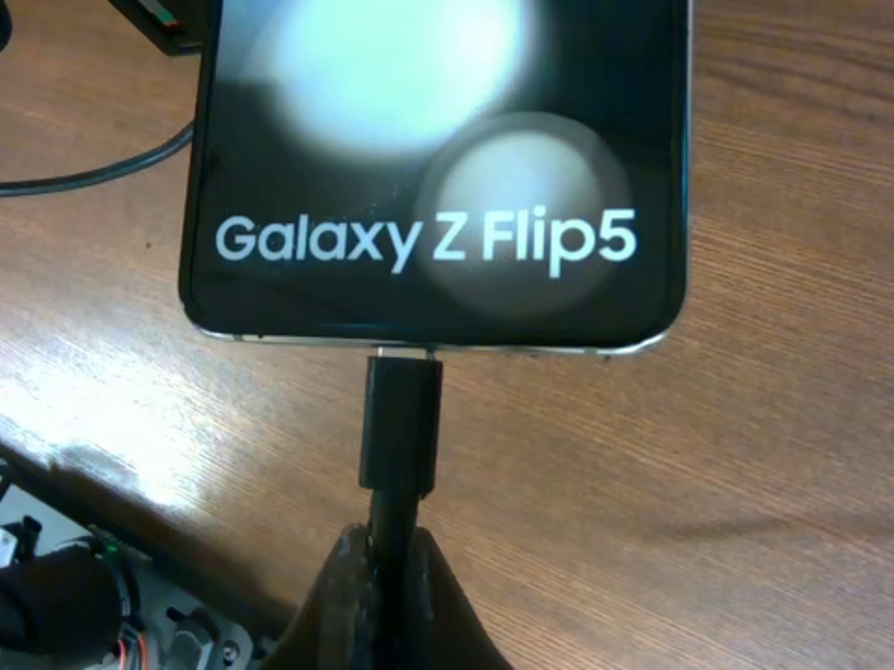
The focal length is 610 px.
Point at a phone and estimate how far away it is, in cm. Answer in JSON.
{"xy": [440, 170], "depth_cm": 7.8}
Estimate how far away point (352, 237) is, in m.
0.079
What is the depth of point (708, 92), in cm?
27.9
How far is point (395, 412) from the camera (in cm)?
8.5
